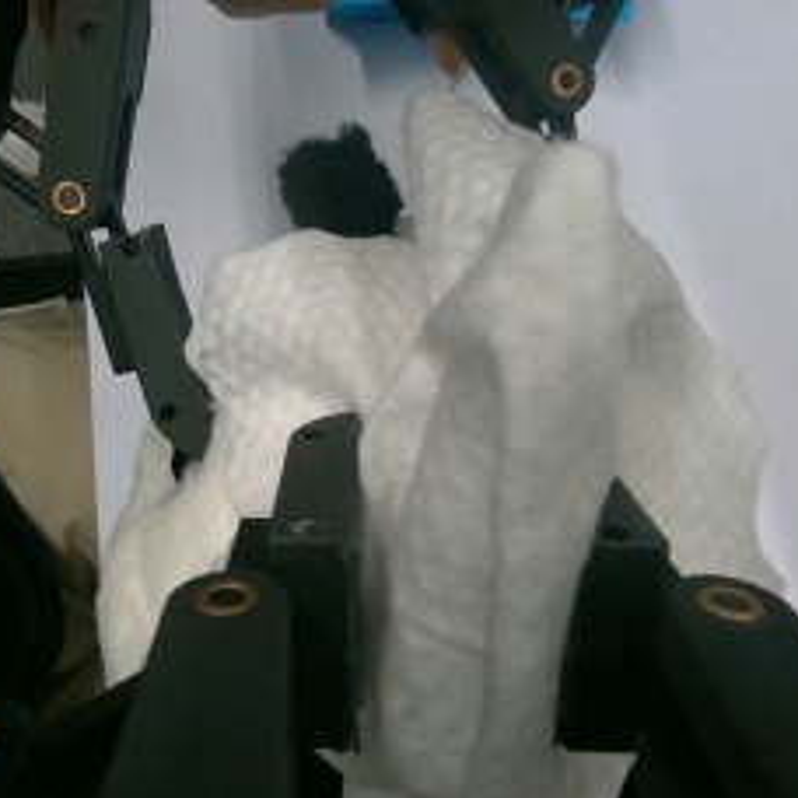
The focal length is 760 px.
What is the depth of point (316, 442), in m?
0.090
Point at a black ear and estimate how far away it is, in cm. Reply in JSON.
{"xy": [341, 173], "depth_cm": 28.1}
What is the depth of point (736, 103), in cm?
29.0
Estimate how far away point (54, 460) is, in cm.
35.3
